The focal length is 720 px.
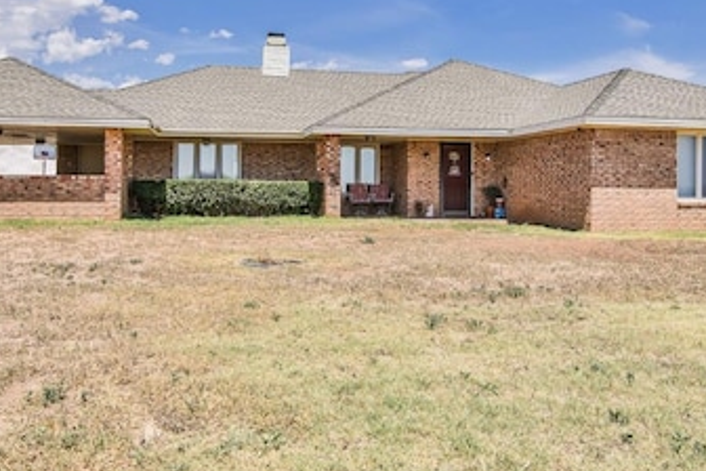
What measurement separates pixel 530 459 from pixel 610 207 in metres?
15.9

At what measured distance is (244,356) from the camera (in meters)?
5.96

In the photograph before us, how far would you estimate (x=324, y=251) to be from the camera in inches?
536

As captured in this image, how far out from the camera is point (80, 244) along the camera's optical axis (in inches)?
564

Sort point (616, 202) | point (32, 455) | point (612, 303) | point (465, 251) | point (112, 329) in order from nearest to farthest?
point (32, 455)
point (112, 329)
point (612, 303)
point (465, 251)
point (616, 202)

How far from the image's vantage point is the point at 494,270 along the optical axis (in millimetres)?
11288

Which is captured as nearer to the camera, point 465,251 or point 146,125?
point 465,251

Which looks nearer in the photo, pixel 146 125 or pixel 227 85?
pixel 146 125

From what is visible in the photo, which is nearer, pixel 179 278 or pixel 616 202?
pixel 179 278

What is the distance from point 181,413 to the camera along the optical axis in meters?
4.63

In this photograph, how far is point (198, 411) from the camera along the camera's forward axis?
467cm

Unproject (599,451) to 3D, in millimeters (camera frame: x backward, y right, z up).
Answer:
(-4111, 1341, -1160)

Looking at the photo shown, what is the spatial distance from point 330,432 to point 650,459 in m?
1.73

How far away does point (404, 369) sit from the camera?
18.5ft

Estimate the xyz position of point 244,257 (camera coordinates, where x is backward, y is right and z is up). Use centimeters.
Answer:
(-1250, -187, -36)

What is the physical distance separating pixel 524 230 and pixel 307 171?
28.9ft

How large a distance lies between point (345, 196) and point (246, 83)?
7205mm

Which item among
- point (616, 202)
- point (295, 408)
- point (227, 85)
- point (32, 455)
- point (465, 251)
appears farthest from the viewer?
point (227, 85)

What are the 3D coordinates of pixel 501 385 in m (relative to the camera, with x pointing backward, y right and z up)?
(-5.28, 1.04, -1.05)

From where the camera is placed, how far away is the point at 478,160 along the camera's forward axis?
24.2 metres

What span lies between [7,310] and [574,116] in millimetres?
14848

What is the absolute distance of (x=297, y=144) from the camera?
989 inches

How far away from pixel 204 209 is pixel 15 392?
17.5m
